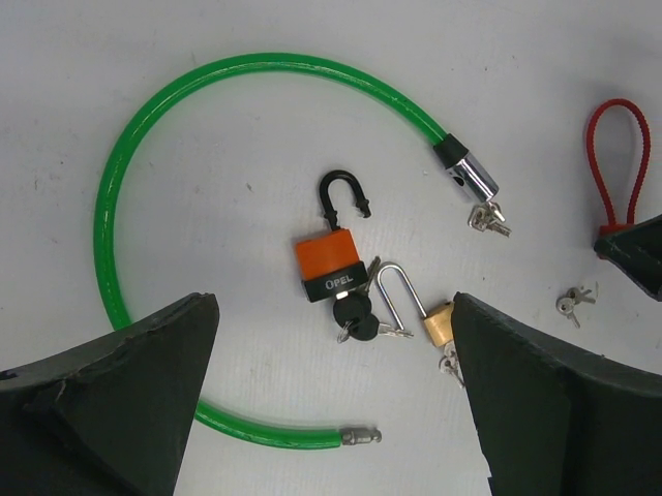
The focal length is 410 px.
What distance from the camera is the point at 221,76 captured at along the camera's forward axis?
0.881 ft

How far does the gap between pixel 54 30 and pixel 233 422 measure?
28.3 cm

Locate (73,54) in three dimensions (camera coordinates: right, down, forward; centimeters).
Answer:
(-16.2, -12.5, 25.3)

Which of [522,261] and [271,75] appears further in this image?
[522,261]

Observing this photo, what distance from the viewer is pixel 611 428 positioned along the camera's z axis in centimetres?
6.2

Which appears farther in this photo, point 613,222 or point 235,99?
point 613,222

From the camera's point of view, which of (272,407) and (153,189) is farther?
(272,407)

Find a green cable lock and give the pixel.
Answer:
[206, 80]

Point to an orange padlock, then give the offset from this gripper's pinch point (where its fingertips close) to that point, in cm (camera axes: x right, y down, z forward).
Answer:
(329, 264), offset (-0.2, -1.0, 13.3)

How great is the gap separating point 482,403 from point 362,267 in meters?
0.18

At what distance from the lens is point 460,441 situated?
348 mm

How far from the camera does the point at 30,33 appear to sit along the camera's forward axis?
0.808ft

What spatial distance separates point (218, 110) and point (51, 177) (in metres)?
0.12

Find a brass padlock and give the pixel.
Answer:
(440, 322)

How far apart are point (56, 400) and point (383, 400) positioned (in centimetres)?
29.1

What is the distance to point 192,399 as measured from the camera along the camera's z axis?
5.02 inches

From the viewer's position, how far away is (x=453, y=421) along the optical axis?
13.57 inches

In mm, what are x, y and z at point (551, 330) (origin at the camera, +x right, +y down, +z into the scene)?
(197, 70, 360)

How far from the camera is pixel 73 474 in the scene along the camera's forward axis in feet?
0.24

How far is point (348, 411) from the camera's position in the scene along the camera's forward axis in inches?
12.62
